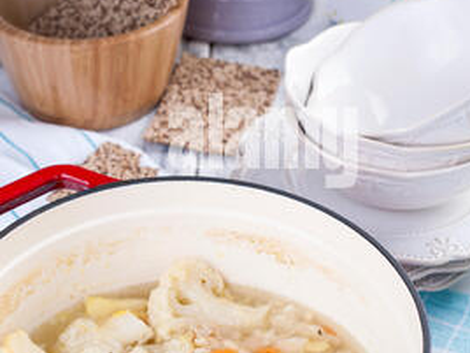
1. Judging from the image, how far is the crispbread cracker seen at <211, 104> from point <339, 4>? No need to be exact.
16 cm
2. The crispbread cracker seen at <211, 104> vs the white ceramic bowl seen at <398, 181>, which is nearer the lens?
The white ceramic bowl
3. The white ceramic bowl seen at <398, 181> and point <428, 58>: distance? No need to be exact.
11 cm
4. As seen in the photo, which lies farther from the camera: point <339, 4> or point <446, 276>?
Point <339, 4>
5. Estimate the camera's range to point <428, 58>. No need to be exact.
99 cm
